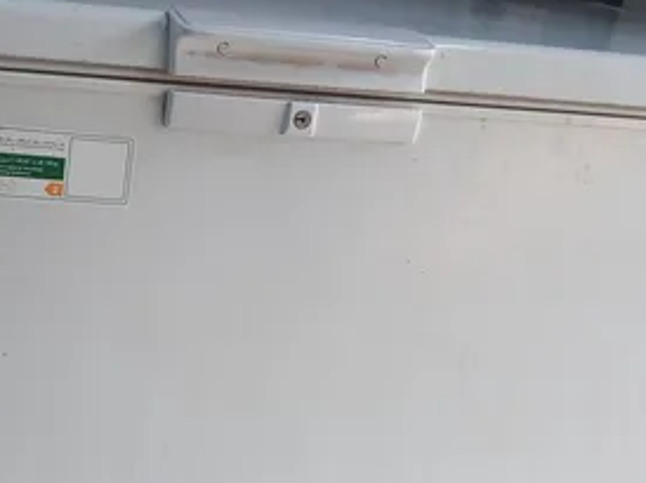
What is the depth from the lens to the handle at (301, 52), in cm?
90.3
